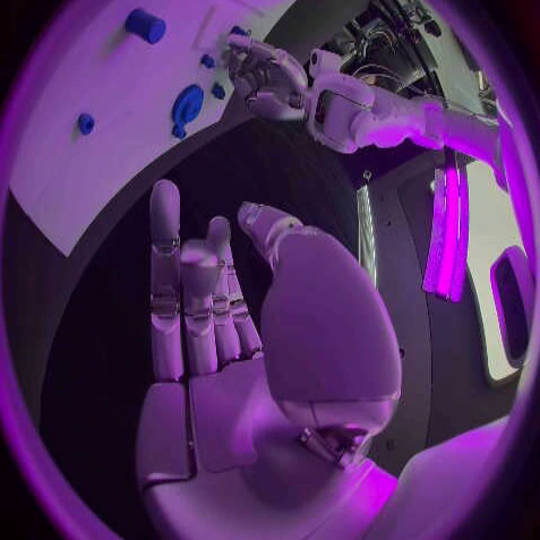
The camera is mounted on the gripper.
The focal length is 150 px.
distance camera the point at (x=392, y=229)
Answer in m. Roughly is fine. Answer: 1.5
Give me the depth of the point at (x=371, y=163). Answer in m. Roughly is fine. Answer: 1.9
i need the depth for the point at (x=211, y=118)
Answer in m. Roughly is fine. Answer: 0.3
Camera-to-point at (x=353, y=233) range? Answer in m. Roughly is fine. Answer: 1.7
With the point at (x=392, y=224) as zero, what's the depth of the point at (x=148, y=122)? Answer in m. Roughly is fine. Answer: -1.4
